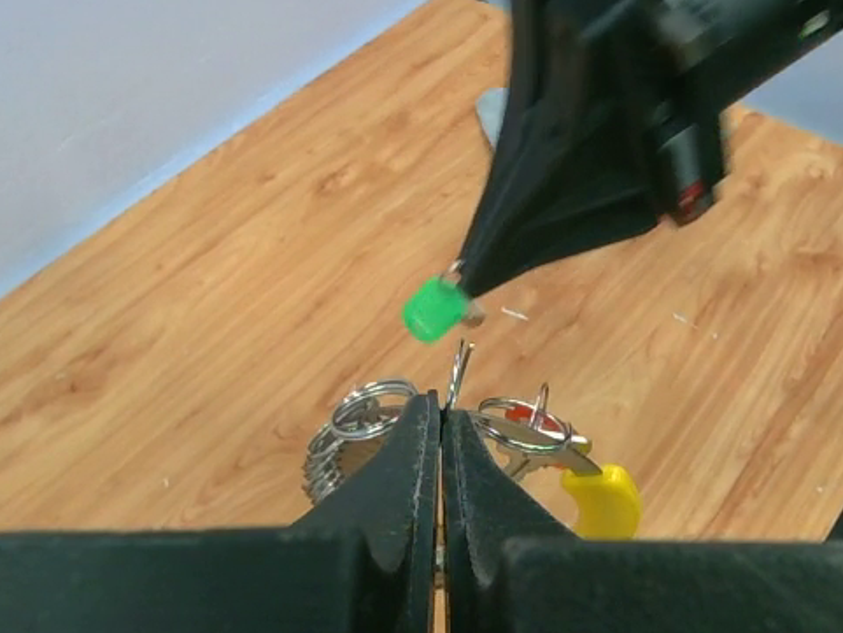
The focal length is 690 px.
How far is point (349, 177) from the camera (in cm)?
72.6
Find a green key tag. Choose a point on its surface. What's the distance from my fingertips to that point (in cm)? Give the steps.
Where the fingertips would meet: at (440, 417), depth ≈ 14.9 cm
Green key tag: at (439, 307), depth ≈ 28.3 cm
Ahead = object depth − fingertip depth = 28.3 − 14.9 = 13.4 cm
Right of the fingertips ≈ -0.1 cm
Down from the fingertips ≈ -2.9 cm
Distance = √(ahead² + right² + down²) = √(13.4² + (-0.1)² + (-2.9)²) = 13.7 cm
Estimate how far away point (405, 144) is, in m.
0.749
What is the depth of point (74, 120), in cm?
65.1
